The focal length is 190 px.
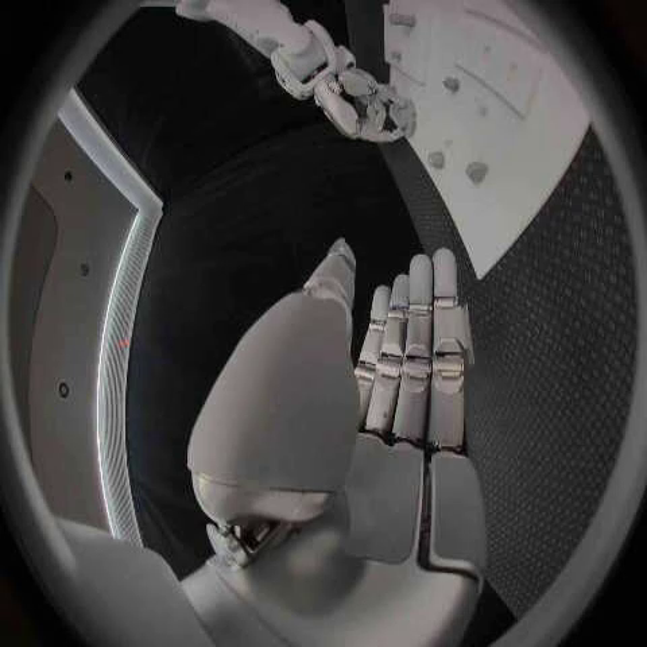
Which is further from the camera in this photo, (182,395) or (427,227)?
(182,395)

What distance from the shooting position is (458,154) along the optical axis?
166 mm

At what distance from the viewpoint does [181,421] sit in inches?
27.45

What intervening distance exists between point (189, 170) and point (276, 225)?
1315 mm

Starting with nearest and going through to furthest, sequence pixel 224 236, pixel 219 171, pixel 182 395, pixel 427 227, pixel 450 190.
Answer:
1. pixel 450 190
2. pixel 427 227
3. pixel 182 395
4. pixel 224 236
5. pixel 219 171

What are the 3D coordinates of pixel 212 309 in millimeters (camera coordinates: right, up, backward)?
(-588, 57, -848)

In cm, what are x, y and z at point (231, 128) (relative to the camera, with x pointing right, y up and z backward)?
(-73.5, 119.1, -101.0)

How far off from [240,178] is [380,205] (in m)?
1.05

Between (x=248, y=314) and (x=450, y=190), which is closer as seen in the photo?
(x=450, y=190)

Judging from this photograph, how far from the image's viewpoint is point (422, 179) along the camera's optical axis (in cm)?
31.3

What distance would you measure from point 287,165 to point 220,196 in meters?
0.55

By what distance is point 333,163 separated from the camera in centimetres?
101.6

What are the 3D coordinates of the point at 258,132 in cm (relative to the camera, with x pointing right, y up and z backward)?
(-57.9, 127.8, -118.6)

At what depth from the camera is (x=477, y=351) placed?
23.7 centimetres

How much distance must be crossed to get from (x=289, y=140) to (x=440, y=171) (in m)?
1.45

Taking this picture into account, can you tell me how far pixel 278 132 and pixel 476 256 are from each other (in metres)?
1.71

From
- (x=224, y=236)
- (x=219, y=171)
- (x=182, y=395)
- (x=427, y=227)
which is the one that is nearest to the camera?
(x=427, y=227)

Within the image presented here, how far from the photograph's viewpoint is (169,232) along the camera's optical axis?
3.872 feet

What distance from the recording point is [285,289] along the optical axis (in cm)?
80.2

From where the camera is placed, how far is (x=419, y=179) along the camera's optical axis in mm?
324

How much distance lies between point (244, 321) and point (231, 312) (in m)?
0.10

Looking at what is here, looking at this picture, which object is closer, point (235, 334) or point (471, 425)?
point (471, 425)

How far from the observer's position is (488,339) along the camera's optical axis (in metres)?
0.20
